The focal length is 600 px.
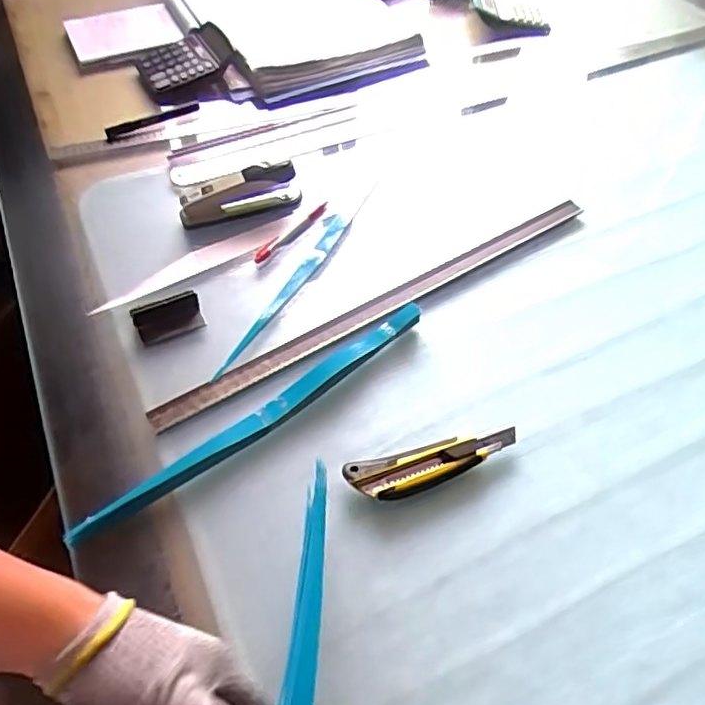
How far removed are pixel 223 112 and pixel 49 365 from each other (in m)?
0.473

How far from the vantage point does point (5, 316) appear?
0.891m

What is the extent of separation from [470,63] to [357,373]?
61.8cm

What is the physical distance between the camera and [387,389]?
0.608 meters

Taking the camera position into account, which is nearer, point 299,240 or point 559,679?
point 559,679

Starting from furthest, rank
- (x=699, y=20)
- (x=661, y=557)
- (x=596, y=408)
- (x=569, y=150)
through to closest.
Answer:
1. (x=699, y=20)
2. (x=569, y=150)
3. (x=596, y=408)
4. (x=661, y=557)

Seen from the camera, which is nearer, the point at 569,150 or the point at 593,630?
the point at 593,630

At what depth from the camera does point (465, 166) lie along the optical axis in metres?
0.973

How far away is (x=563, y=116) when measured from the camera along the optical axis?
0.981 m

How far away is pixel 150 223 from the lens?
0.739m

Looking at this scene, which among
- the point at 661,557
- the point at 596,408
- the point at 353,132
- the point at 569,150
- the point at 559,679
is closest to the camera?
the point at 559,679

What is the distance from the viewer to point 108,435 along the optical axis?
0.572m

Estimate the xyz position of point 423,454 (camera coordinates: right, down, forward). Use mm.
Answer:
(64, 92, 553)

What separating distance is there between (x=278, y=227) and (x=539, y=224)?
0.321m

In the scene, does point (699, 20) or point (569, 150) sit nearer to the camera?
point (569, 150)

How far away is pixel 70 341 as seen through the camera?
0.640m

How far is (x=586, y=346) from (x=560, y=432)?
0.365 feet

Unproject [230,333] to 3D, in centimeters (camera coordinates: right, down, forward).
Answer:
(-12.6, -2.0, 62.5)

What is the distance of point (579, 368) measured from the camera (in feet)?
2.074

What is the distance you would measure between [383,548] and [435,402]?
153 millimetres

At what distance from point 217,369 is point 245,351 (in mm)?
33

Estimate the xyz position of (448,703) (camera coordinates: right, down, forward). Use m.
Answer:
(0.072, 0.262, 0.466)

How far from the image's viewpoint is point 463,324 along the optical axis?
65.7 cm
